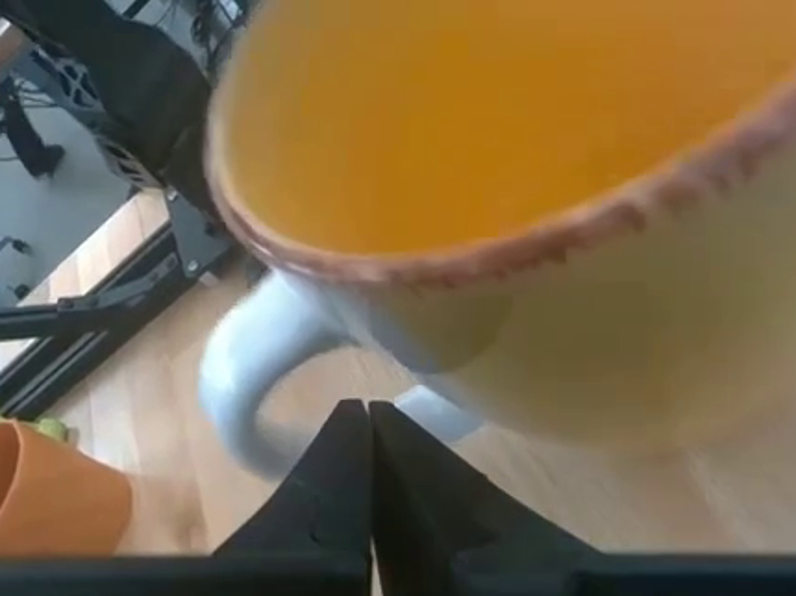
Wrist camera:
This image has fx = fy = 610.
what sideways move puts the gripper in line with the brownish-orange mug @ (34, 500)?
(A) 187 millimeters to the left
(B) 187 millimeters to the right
(A)
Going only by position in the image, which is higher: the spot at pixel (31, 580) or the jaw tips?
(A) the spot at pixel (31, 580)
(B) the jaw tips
(B)
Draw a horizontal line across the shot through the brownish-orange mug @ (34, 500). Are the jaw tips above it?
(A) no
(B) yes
(B)
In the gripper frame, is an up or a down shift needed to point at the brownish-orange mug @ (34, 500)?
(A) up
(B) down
(B)
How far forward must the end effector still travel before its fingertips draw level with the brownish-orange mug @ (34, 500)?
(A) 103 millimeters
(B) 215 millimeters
(B)
